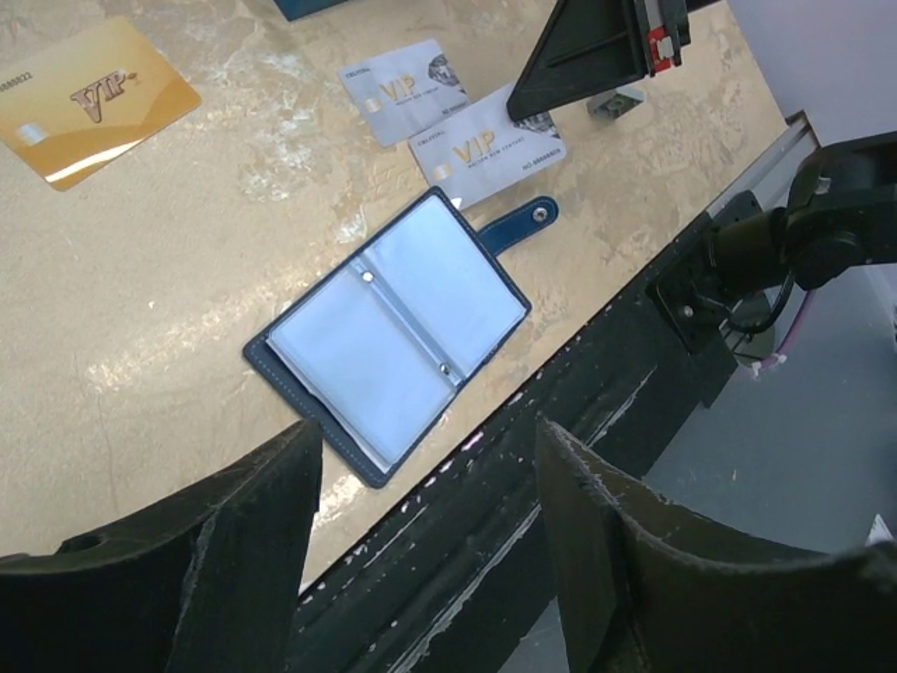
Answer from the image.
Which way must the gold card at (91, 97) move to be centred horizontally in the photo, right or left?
right
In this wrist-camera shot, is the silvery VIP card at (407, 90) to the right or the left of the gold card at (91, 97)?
right
